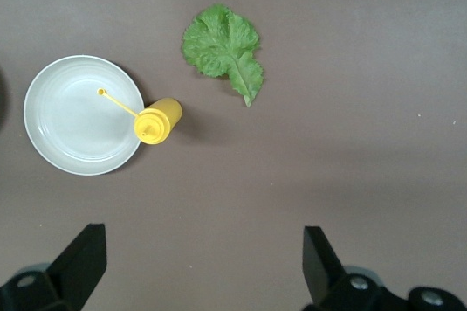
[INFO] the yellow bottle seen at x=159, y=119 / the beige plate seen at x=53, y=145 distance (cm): 25.8
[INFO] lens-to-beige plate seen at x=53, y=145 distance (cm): 56.8
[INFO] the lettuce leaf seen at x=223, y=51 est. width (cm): 14.6
